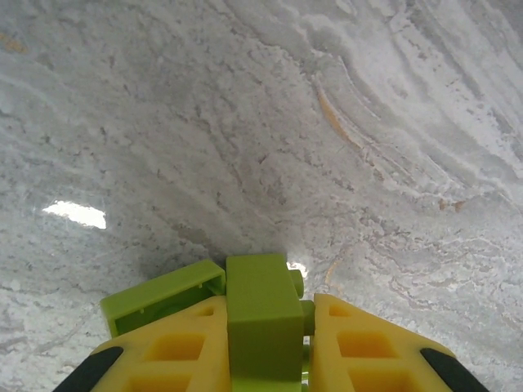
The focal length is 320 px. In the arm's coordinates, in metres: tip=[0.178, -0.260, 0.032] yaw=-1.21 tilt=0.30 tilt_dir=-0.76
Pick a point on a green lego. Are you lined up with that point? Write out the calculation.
Green lego: at (261, 306)
Going straight down, the gripper lands at: (269, 317)
Gap right in the image: about -0.004 m
Gap up in the image: about 0.011 m
Image right, in the arm's axes = (cos(yaw), sin(yaw)) = (cos(-1.21), sin(-1.21)) = (0.353, -0.936)
Image up, in the arm's axes = (-sin(yaw), cos(yaw)) = (0.936, 0.353)
Move = gap right * image right + gap up * image up = -0.004 * (0.353, -0.936) + 0.011 * (0.936, 0.353) = (0.009, 0.008) m
Goal = tip + move = (0.178, -0.260) + (0.009, 0.008) = (0.187, -0.252) m
Distance to move = sqrt(0.009^2 + 0.008^2) = 0.012 m
Lined up (within 0.02 m)? 0.012 < 0.02, so yes
